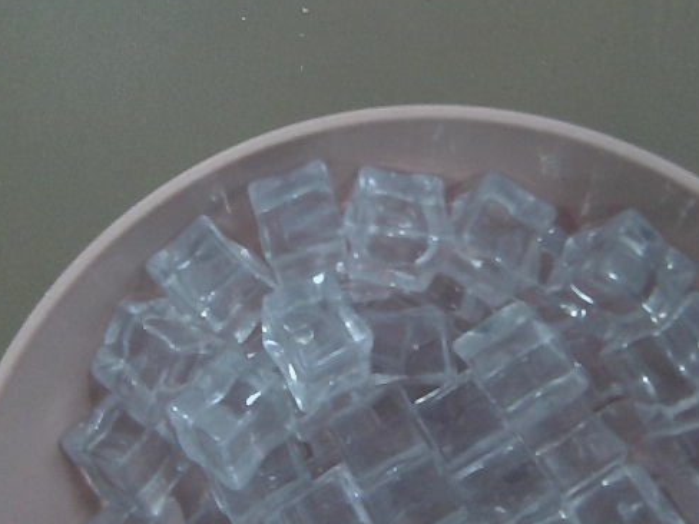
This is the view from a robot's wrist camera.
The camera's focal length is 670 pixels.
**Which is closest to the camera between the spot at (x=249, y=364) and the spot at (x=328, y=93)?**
the spot at (x=249, y=364)

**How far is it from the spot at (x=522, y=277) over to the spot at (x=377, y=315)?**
38 mm

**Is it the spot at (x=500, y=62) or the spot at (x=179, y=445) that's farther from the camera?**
the spot at (x=500, y=62)

